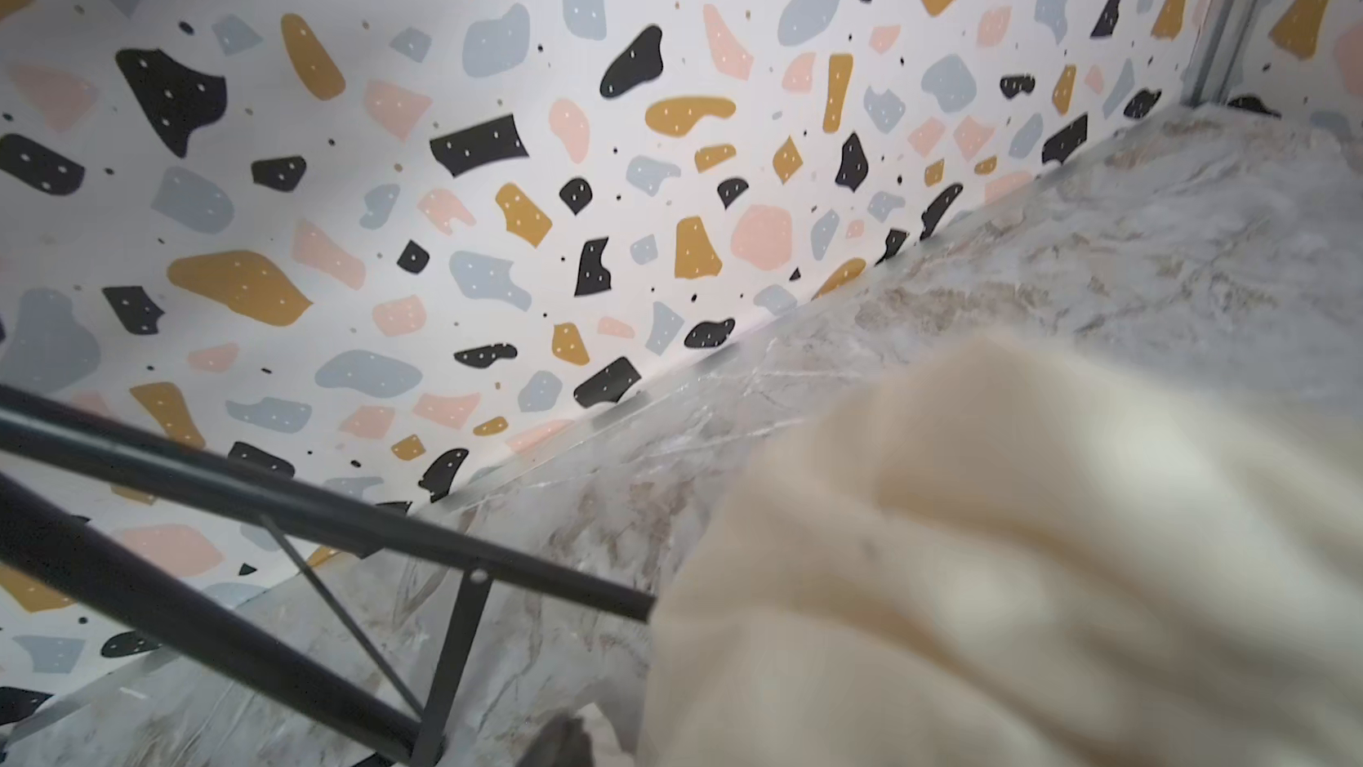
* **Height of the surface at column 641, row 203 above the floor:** 13 centimeters
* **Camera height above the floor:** 30 centimeters
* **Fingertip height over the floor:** 20 centimeters
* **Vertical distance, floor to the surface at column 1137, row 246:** 0 centimeters
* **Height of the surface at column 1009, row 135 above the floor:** 4 centimeters
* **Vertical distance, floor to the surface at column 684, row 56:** 20 centimeters
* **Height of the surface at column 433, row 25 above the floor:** 26 centimeters
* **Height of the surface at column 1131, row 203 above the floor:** 0 centimeters
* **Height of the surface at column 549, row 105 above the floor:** 20 centimeters
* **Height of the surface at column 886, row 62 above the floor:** 14 centimeters
